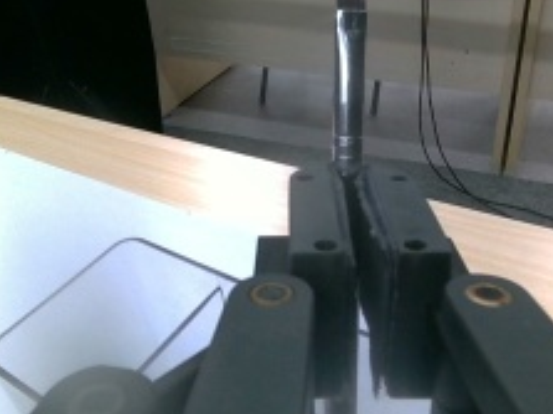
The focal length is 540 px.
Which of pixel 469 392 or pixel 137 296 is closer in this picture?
pixel 469 392

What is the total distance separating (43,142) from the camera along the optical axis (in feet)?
1.69

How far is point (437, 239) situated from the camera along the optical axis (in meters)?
0.08

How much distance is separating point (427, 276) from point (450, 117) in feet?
5.53

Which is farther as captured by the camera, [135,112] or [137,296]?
[135,112]

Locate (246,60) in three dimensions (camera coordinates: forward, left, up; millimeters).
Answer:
(1598, 87, 441)

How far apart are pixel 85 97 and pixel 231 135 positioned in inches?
22.27

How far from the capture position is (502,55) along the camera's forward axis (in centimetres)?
125.0

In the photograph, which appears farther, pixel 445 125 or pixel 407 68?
pixel 445 125

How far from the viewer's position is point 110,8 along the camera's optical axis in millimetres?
1235

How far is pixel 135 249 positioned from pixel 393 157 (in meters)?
1.44

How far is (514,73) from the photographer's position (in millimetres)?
1260

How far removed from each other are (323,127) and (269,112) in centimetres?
22.8

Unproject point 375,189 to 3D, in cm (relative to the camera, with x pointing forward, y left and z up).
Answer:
(9.5, -1.8, 0.3)

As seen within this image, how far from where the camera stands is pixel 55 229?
37.2 centimetres

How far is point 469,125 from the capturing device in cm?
161.3

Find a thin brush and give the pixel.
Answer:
(345, 75)

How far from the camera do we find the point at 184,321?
17.3 centimetres
